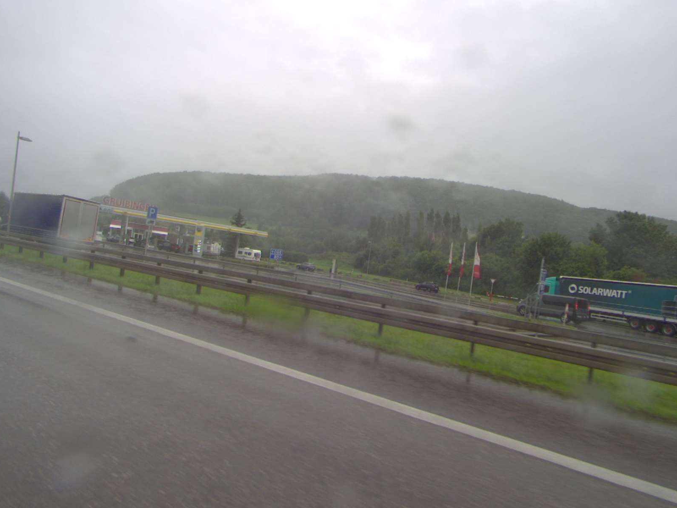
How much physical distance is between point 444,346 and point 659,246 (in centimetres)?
8730

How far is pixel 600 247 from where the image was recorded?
235 feet

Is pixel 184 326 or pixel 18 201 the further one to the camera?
pixel 18 201

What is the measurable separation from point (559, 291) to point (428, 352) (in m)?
41.6

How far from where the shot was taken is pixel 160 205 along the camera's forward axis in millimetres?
21777

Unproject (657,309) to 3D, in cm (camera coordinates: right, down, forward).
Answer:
(2636, 439, 3376)

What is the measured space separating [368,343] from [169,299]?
251 inches

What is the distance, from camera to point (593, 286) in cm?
3917

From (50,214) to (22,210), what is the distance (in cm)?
540

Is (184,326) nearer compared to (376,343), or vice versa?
(184,326)

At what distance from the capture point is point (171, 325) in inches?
303

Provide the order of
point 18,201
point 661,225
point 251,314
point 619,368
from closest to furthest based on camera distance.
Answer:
1. point 619,368
2. point 251,314
3. point 18,201
4. point 661,225

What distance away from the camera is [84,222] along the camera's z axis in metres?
31.5

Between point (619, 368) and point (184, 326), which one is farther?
point (184, 326)

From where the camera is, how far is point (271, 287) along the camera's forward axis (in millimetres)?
10292

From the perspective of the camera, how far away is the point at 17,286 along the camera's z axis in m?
9.87

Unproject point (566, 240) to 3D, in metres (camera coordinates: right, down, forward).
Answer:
(42.41, -2.38, 76.60)

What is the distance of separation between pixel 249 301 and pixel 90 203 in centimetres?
2644

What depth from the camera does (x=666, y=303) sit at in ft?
109

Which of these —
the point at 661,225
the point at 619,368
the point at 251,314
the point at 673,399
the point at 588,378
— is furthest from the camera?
the point at 661,225

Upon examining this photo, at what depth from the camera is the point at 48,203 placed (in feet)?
104

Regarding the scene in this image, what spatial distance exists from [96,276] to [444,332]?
38.2 ft

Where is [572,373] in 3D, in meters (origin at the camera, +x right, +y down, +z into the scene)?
(4.85, 2.38, 8.47)
